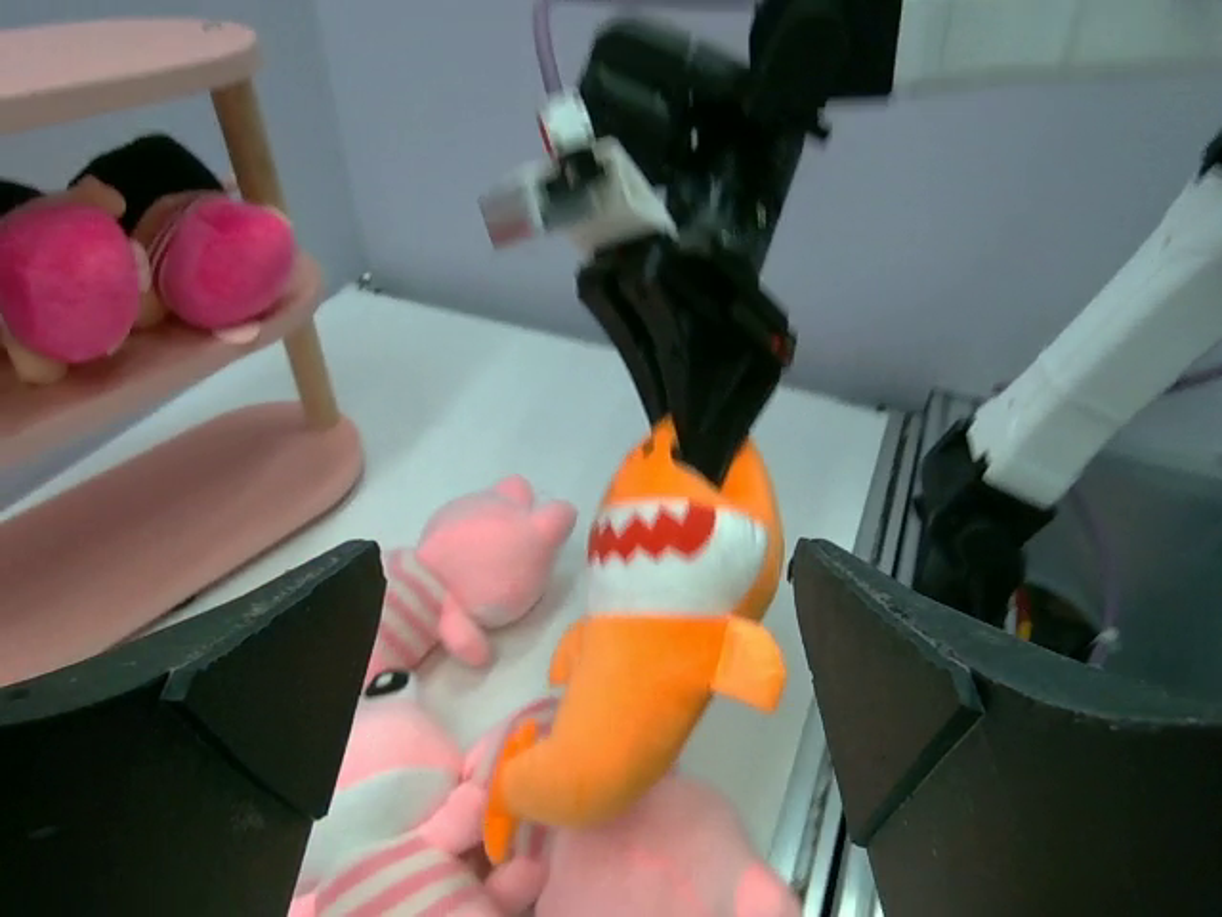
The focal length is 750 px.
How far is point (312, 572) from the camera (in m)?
0.120
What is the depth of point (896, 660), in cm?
9.5
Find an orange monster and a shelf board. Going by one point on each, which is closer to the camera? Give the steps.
Orange monster: at (684, 553), depth ≈ 31.4 cm
Shelf board: at (69, 71), depth ≈ 38.9 cm
Compare the depths: 31.4 < 38.9
Closer: orange monster
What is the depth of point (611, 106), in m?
0.354
